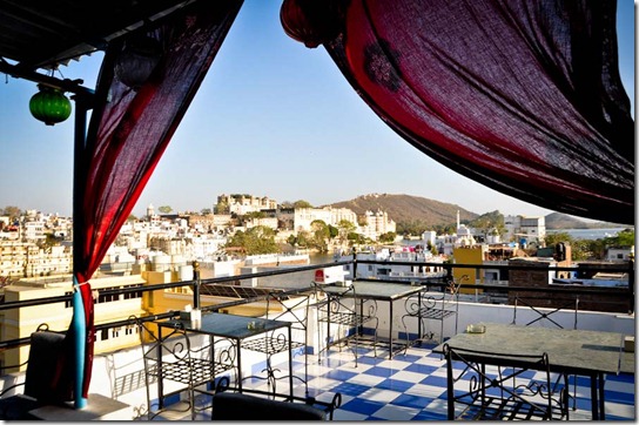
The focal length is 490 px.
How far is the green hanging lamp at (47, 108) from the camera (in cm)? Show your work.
Edges: (28, 105), (72, 105)
Real size ≈ 24.5 cm
Size in pixels = 72 - 28 = 44 px
Depth = focal length * real size / size in pixels = 490 * 24.5 / 44 = 272.8 cm
